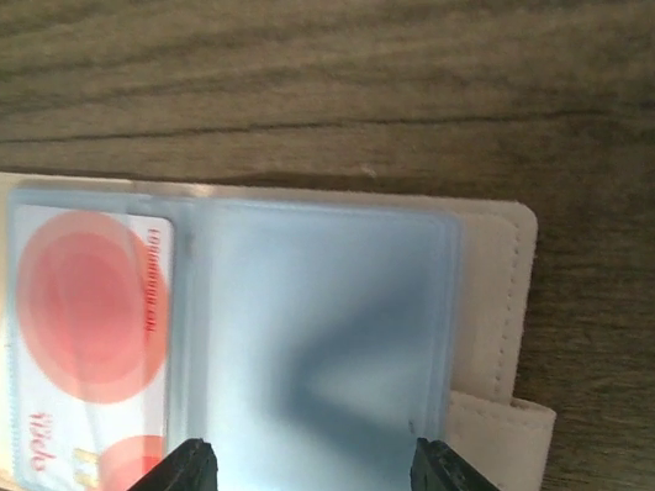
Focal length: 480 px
For the card to line up with the gripper, a person would need to move it in this view to the right.
For it to be horizontally centred in the picture, the red circle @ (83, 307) would have to travel to the right.
The vertical direction in the image that takes the gripper toward the red circle is up.
